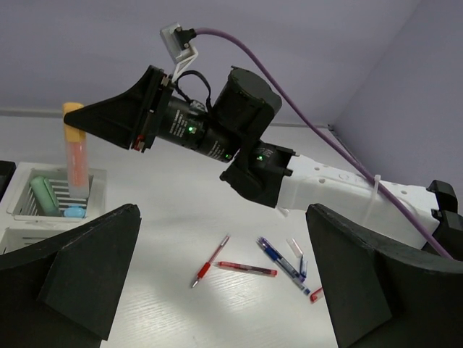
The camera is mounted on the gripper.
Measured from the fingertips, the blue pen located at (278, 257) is 439 mm away.
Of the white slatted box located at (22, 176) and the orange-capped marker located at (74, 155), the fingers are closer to the orange-capped marker.
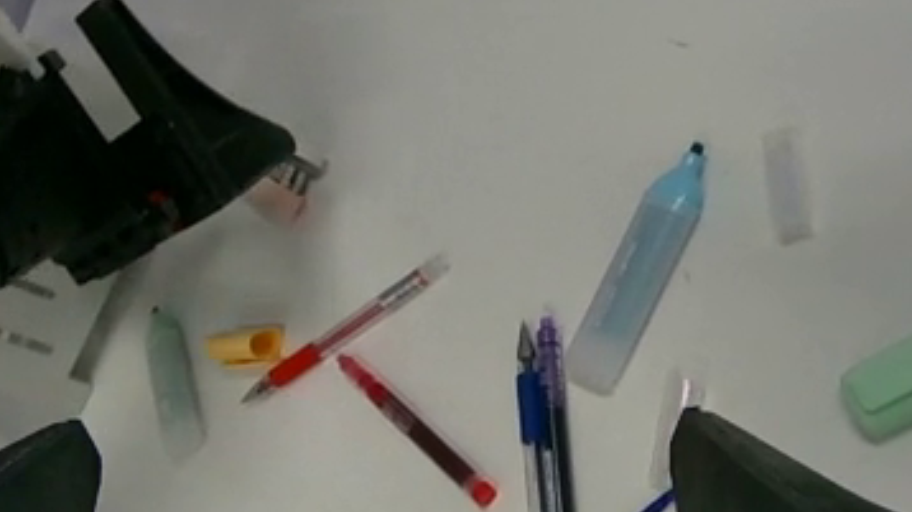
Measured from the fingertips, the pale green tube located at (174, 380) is 427 mm away.
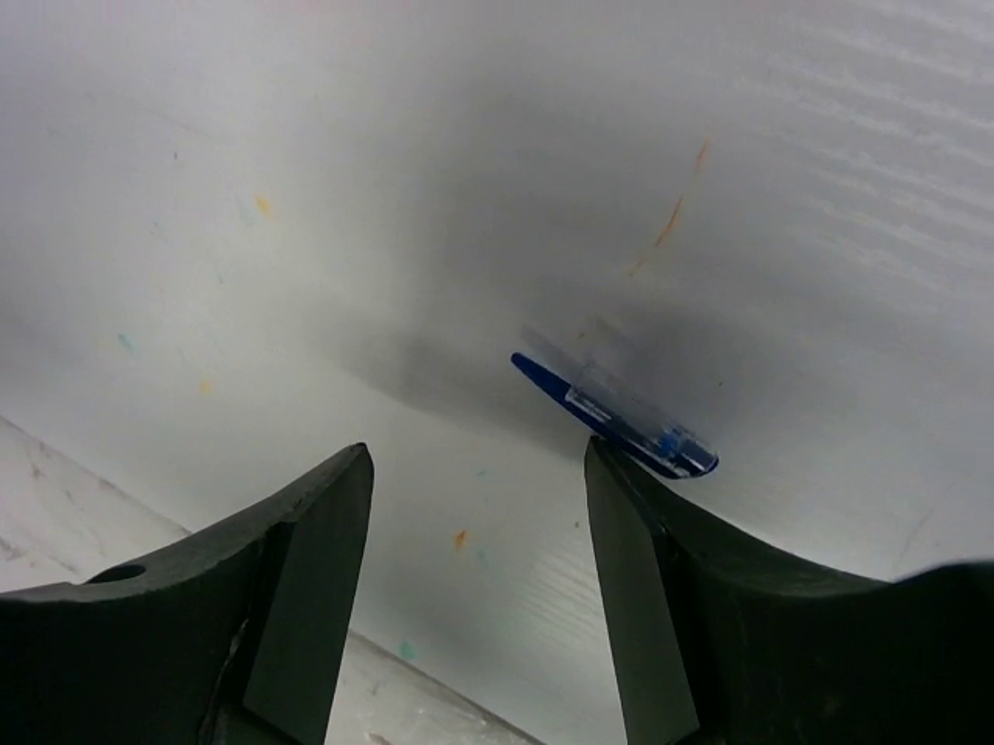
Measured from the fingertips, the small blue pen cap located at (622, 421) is 35 mm away.
